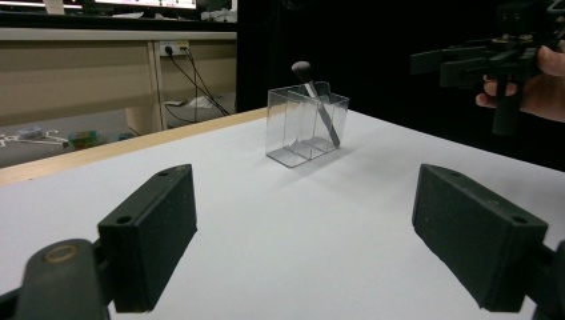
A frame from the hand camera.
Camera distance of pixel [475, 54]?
33.6 centimetres.
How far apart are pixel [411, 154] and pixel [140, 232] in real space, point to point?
52.6 centimetres.
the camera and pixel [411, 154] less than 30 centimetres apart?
Nope.
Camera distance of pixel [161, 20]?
140.0 centimetres.
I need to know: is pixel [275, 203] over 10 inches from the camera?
Yep.
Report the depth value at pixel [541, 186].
45.7 centimetres.
